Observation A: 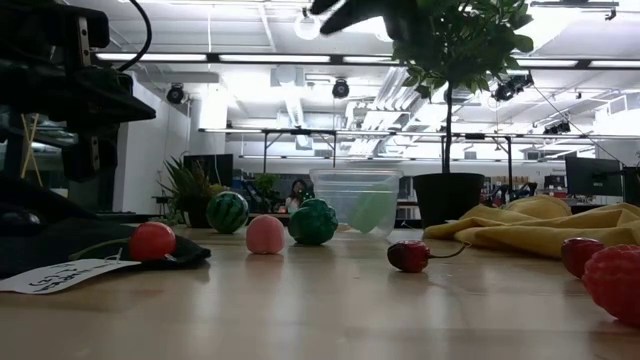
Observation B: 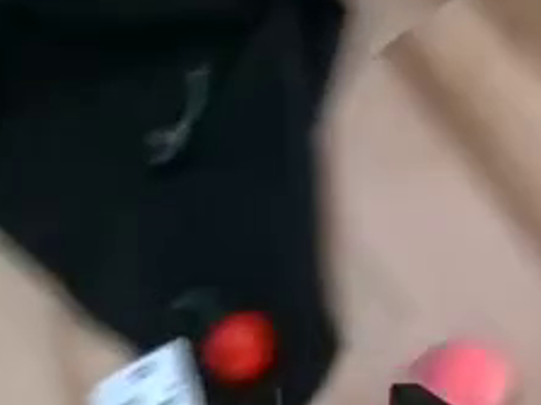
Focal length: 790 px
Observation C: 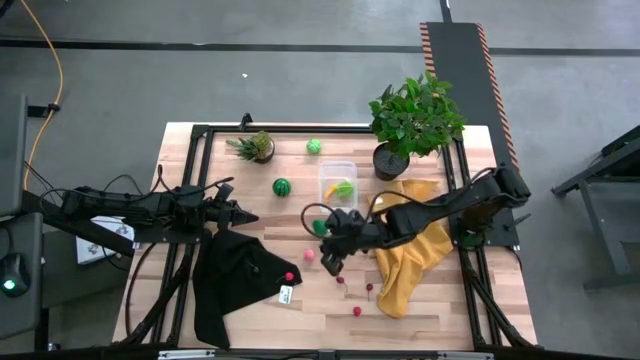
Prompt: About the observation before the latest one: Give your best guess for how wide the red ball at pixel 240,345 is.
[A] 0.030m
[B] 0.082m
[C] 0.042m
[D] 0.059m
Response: [A]

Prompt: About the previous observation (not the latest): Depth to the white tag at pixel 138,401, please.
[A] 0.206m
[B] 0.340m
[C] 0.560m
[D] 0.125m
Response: [B]

